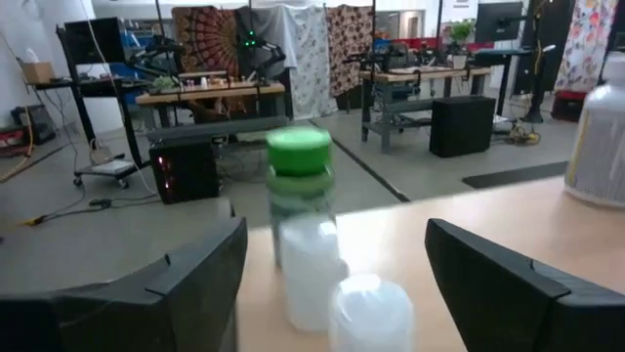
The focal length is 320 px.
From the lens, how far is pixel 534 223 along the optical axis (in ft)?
0.934

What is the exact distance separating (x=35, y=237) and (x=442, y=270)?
3.108 metres

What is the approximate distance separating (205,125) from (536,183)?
294.6 cm

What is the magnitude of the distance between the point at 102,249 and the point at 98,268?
0.222 metres

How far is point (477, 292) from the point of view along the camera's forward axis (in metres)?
0.080

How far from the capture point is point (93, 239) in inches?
90.12

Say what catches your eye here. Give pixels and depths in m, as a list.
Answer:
- green-capped bottle (300, 167): 0.201 m
- white bottles (312, 274): 0.163 m

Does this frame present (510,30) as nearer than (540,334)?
No

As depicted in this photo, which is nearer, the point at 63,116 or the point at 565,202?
the point at 565,202

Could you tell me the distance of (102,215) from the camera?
262.8 centimetres

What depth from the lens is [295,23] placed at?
4.372 m

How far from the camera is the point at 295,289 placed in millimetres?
169

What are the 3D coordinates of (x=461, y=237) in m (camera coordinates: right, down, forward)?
(0.041, 0.016, 0.088)

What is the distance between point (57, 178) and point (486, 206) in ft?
14.459

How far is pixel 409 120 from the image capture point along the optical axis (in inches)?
166.64

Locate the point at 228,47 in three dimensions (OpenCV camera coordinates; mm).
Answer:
(-1031, -1564, 3757)

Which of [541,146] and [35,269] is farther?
[541,146]

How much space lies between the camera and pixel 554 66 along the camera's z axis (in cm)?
396.2
